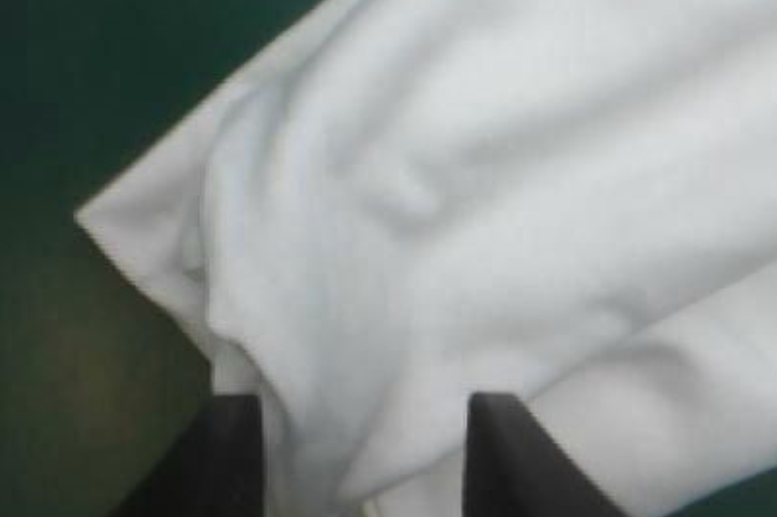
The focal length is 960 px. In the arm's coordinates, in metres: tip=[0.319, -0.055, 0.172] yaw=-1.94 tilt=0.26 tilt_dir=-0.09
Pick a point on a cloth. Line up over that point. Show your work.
Cloth: pixel (529, 136)
Going straight down, the gripper lands at: (391, 345)
Offset right in the picture ≈ 0.026 m
Offset up in the picture ≈ 0.037 m
Picture right, in the arm's axes = (cos(yaw), sin(yaw)) = (cos(-1.94), sin(-1.94)) = (-0.361, -0.933)
Picture up, in the arm's axes = (-sin(yaw), cos(yaw)) = (0.933, -0.361)
Move = offset right * picture right + offset up * picture up = 0.026 * (-0.361, -0.933) + 0.037 * (0.933, -0.361) = (0.025, -0.038) m
Target = tip + move = (0.319, -0.055) + (0.025, -0.038) = (0.344, -0.093) m
Distance to move = sqrt(0.025^2 + (-0.038)^2) = 0.045 m
Lined up before moving (within 0.02 m)? 0.045 >= 0.02, so no
